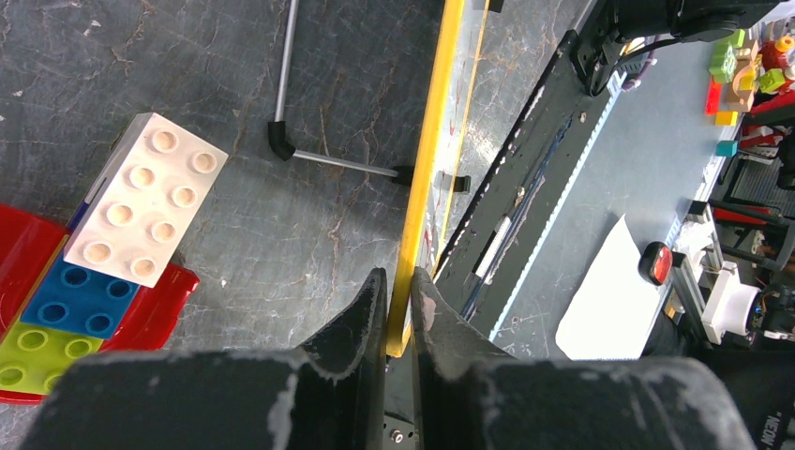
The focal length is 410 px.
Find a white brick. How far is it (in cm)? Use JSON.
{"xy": [158, 175], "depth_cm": 15.8}
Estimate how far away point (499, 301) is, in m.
0.439
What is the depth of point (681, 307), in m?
0.838
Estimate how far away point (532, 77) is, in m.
0.406
